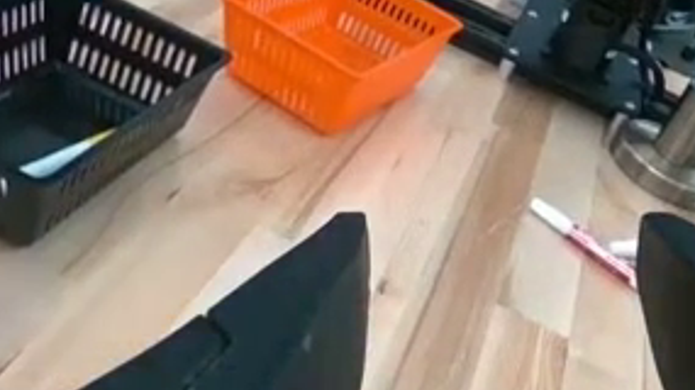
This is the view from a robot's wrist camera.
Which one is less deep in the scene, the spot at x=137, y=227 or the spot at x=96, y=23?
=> The spot at x=137, y=227
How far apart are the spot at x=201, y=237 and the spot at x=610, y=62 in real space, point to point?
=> 42.8 cm
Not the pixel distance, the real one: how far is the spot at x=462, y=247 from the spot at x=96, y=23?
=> 24.3 cm
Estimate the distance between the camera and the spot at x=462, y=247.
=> 45.9 cm
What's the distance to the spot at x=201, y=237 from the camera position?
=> 40.3 cm
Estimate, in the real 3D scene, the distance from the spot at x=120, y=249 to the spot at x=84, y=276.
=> 2.4 cm
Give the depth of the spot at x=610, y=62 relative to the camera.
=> 67.1 cm
